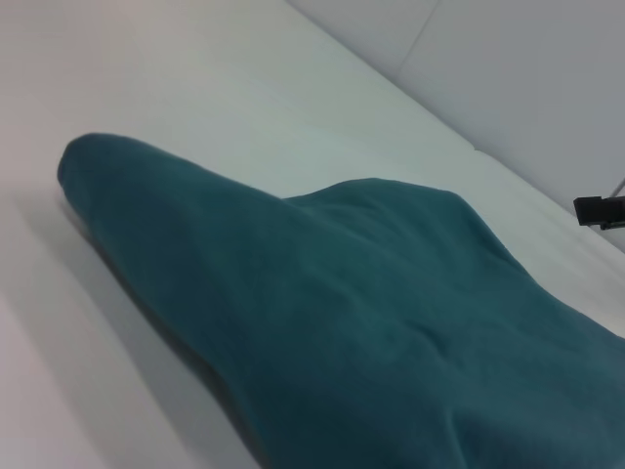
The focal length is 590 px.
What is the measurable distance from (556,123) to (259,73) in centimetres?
44.0

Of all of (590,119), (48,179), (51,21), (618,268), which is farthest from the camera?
(590,119)

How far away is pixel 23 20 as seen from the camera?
0.45 m

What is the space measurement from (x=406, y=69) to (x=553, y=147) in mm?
267

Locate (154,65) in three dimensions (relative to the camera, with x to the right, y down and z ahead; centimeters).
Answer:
(-12.6, -14.4, 50.0)

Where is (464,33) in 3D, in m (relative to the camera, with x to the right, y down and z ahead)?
(0.238, -0.307, 0.900)

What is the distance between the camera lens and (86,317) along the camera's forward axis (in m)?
0.23

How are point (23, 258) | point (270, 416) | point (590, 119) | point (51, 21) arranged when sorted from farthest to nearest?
point (590, 119) → point (51, 21) → point (23, 258) → point (270, 416)

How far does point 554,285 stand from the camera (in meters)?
0.53

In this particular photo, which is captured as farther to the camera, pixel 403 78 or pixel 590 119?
pixel 403 78

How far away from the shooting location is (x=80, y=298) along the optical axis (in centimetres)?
23.7

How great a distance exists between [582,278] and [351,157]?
0.26 metres

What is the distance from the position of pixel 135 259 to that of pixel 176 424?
0.215 ft

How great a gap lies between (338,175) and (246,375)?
0.31 meters

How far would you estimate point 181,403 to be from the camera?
0.716ft

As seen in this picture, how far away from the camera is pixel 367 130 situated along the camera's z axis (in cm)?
66.3

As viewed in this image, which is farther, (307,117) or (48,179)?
(307,117)

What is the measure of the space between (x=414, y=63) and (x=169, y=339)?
2.678ft

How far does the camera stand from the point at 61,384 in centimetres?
20.1

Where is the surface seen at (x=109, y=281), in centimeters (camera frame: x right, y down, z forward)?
(-8.3, 1.8, 25.4)

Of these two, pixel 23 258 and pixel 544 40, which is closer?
pixel 23 258

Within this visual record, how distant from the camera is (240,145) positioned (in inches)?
17.75

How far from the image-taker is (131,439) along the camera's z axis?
0.20m
